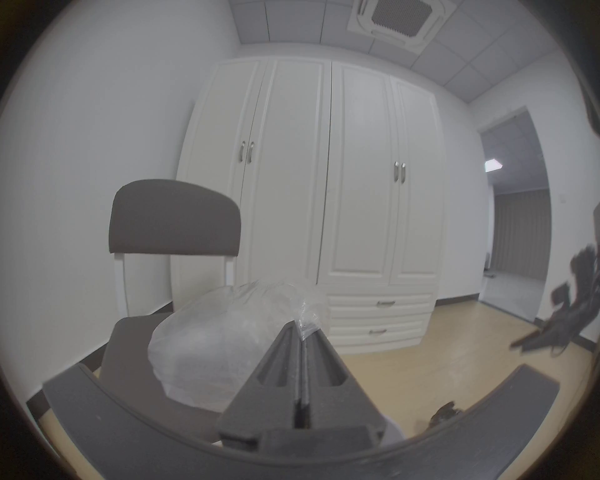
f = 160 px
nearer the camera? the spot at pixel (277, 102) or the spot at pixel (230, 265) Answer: Weighing the spot at pixel (277, 102) against the spot at pixel (230, 265) for camera distance, the nearer is the spot at pixel (230, 265).
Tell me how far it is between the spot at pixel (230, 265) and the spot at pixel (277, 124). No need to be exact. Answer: The spot at pixel (230, 265) and the spot at pixel (277, 124) are 0.70 metres apart.
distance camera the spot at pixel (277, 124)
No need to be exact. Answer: The range from the camera to the spot at pixel (277, 124) is 0.70 metres.
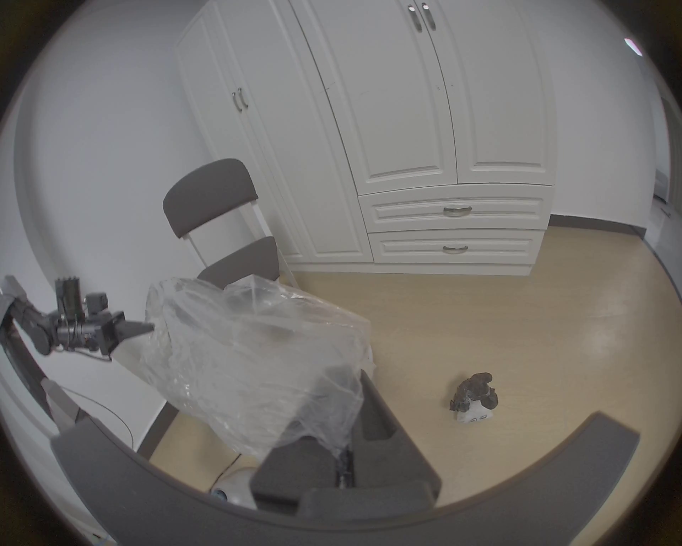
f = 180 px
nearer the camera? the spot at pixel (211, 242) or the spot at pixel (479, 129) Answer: Weighing the spot at pixel (211, 242) against the spot at pixel (479, 129) for camera distance, the nearer is the spot at pixel (479, 129).
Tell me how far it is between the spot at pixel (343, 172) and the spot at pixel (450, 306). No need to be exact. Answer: The spot at pixel (343, 172) and the spot at pixel (450, 306) are 0.72 metres apart.
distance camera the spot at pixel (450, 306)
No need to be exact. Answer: The range from the camera to the spot at pixel (450, 306) is 0.71 metres.
